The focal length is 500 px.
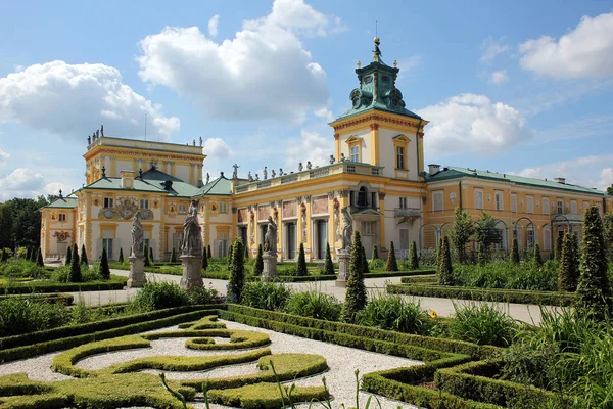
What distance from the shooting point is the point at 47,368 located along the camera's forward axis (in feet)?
27.2

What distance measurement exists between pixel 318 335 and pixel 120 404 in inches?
189

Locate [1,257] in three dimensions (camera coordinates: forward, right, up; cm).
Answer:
(3994, -2421, -418)

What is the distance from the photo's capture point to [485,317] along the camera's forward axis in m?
8.35

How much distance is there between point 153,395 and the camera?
6.24m

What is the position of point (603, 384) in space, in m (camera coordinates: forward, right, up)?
(4.96, 2.93, -1.78)

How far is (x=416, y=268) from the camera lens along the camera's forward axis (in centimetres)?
2809

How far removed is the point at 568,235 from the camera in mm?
14914

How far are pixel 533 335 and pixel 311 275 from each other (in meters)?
19.1

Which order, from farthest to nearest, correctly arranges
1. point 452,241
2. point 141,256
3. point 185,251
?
1. point 452,241
2. point 141,256
3. point 185,251

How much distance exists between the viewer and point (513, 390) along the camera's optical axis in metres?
5.67

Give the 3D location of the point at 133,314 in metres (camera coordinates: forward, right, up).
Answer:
(12.24, -4.21, -2.67)

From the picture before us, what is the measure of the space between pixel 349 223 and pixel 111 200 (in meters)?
29.8

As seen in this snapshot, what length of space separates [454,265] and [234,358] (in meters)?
15.2

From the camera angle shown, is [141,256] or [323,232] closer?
[141,256]

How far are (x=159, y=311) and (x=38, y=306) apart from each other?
2740 mm

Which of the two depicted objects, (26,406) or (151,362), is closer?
(26,406)

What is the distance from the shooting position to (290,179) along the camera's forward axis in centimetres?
4194

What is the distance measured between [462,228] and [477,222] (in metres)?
5.64

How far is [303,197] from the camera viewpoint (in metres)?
40.1

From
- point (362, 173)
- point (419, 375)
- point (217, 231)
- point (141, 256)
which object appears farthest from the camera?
point (217, 231)

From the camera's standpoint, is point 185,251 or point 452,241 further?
point 452,241

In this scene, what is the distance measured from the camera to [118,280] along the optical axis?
22281 millimetres
